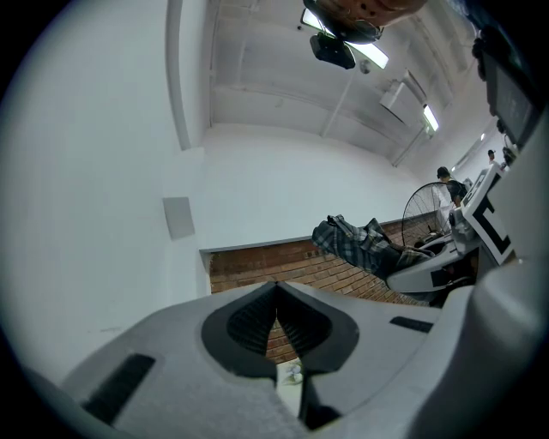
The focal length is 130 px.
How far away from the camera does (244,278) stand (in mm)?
799

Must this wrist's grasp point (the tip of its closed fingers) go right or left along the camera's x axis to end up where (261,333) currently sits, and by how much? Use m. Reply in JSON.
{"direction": "left", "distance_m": 0.020}

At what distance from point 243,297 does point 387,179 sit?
2.83 m

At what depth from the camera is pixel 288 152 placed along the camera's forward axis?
54.70 inches

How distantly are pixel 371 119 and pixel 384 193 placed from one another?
5.298ft

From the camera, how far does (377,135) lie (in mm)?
2071

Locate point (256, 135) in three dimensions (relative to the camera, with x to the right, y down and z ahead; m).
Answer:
(-0.253, -1.063, 1.454)

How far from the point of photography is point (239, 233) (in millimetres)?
783

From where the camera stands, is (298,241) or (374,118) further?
(374,118)

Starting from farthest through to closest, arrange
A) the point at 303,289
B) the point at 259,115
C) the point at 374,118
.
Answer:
the point at 374,118, the point at 259,115, the point at 303,289

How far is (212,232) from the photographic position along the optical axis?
0.74 m

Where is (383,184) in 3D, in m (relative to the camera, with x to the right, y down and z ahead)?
(1.737, -0.556, 1.698)

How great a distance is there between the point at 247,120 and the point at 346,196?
5.432ft

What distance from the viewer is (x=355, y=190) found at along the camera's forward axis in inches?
52.75

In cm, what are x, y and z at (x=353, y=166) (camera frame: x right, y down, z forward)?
(114.6, -77.5, 166.7)

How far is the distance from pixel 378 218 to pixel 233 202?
147.9 centimetres

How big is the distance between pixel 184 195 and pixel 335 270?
117.6 centimetres

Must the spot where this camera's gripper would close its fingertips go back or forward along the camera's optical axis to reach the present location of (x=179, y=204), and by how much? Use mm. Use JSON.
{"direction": "forward", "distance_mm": 473}

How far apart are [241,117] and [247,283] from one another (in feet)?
6.50

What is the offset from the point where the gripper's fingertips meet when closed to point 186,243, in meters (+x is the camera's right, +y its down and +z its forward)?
(-0.504, 0.085, 0.518)

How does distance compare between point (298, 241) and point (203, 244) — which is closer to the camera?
point (203, 244)

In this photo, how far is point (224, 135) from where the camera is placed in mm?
1313

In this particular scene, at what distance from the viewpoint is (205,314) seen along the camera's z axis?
0.185 feet

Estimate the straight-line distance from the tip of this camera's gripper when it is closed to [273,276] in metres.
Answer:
0.81

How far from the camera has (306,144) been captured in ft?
5.33

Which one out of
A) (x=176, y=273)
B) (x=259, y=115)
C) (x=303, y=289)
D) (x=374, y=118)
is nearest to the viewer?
(x=303, y=289)

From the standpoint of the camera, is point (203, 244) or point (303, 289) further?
point (203, 244)
